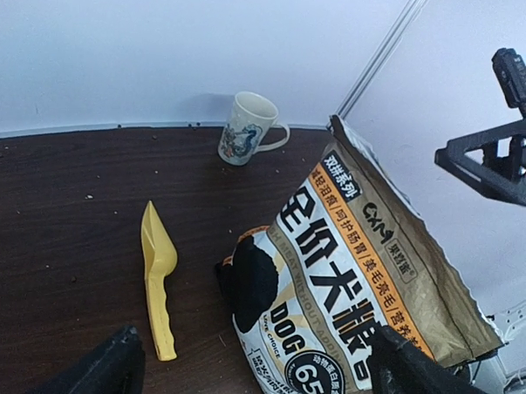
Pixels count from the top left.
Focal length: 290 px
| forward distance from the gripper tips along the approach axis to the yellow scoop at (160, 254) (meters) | 0.242 |
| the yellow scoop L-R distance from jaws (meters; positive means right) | -0.128 |
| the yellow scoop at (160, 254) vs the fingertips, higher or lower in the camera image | higher |
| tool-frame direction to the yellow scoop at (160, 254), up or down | down |
